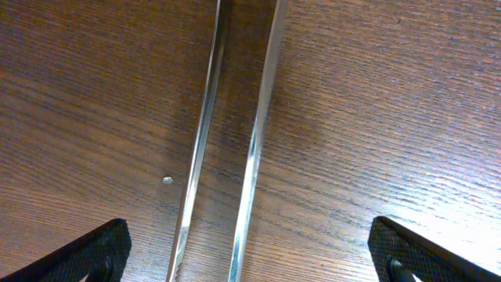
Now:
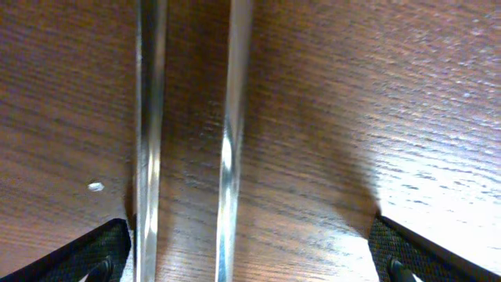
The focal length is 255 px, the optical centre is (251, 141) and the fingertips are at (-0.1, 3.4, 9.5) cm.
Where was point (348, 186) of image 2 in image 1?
[349, 185]
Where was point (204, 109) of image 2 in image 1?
[248, 127]
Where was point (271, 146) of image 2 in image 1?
[293, 153]
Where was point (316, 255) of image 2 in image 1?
[326, 241]
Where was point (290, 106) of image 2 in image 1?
[307, 126]
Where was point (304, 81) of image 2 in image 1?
[316, 109]
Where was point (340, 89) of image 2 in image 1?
[342, 115]
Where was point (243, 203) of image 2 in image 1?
[272, 196]
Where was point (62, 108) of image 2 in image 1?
[153, 124]
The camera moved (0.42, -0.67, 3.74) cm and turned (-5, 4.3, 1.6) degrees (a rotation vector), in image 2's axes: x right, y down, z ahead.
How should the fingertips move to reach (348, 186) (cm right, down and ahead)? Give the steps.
Same point in image 1: (349, 185)
Lens distortion: small
With the camera's turn undone = (349, 185) rotated by (5, -4.3, -1.6) degrees = (328, 159)
Shift in y = 159 - 186 = -27 px
Pixels from centre = 159 - 141 = 18 px
Depth = (focal length × move down - pixels from centre × move ahead) / shift = (255 × (-0.67) - 18 × 3.74) / (-27) = (-170.85 - 67.32) / (-27) = -238.17 / (-27) = 8.8 cm
Right of the camera = (x - centre x) × depth / focal length = (348 - 251) × 8.8 / 255 = 3.3 cm
Down from the camera = (y - centre y) × depth / focal length = (186 - 141) × 8.8 / 255 = 1.6 cm
From the fingertips = (right, down, depth) - fingertips = (3.3, 1.6, 8.8) - (-0.1, 3.4, 9.5) = (3.4, -1.8, -0.7) cm
Between the fingers? no
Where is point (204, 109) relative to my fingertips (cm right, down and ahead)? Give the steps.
Same point in image 1: (248, 127)
Lens distortion: small
With the camera's turn undone = (248, 127) rotated by (5, -4.3, -1.6) degrees = (228, 105)
Shift in x = 228 - 204 = 24 px
Pixels from centre = 228 - 251 = -23 px
Depth = (focal length × move right - pixels from centre × move ahead) / shift = (255 × 0.42 - (-23) × 3.74) / 24 = (107.1 - (-86.02)) / 24 = 193.12 / 24 = 8.0 cm
Right of the camera = (x - centre x) × depth / focal length = (204 - 251) × 8.0 / 255 = -1.5 cm
Down from the camera = (y - centre y) × depth / focal length = (109 - 141) × 8.0 / 255 = -1.0 cm
From the fingertips = (right, down, depth) - fingertips = (-1.5, -1.0, 8.0) - (-0.1, 3.4, 9.5) = (-1.4, -4.4, -1.5) cm
Between the fingers? no
